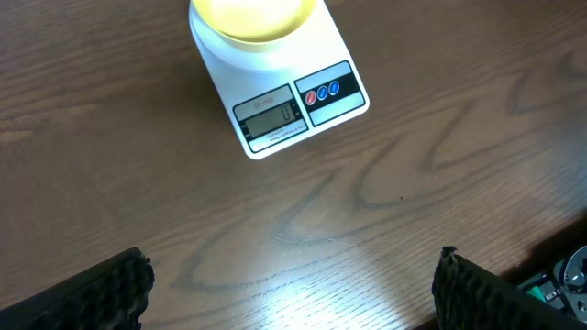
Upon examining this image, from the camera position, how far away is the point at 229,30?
12.01 inches

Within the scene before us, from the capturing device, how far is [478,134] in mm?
365

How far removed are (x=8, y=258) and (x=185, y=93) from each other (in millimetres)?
246

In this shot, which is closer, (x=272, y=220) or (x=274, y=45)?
(x=274, y=45)

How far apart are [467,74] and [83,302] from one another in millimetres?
429

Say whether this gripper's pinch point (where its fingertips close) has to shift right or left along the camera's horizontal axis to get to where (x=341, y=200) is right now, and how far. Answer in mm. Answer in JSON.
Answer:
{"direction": "right", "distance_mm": 53}

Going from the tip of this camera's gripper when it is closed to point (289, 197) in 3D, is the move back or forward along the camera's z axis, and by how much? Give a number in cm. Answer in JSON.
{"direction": "forward", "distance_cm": 23.9}

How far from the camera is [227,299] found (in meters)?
0.317

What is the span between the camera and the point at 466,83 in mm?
371

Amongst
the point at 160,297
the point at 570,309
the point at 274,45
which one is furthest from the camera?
the point at 570,309

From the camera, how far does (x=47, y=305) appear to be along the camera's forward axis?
0.203ft

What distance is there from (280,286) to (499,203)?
0.279 meters

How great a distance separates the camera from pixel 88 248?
309mm

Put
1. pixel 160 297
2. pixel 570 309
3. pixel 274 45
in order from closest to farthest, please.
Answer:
pixel 274 45 < pixel 160 297 < pixel 570 309

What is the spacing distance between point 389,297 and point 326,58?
27.7cm

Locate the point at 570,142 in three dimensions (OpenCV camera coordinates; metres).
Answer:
(0.350, -0.029, 0.375)

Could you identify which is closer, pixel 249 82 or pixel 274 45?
pixel 274 45

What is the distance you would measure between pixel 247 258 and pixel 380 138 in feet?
0.670

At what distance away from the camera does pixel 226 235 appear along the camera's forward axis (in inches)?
12.74

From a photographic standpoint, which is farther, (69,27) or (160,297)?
(69,27)

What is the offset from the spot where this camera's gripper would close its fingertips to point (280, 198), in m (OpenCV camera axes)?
(-0.017, 0.003, 0.238)

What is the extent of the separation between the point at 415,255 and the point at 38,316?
0.347 metres

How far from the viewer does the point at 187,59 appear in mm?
340

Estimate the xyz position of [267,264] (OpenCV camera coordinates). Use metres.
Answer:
(-0.031, 0.108, 0.324)

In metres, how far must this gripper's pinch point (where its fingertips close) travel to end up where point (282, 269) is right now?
0.244

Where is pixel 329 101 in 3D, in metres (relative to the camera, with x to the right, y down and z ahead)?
(0.038, -0.071, 0.332)

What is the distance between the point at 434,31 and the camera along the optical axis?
1.227ft
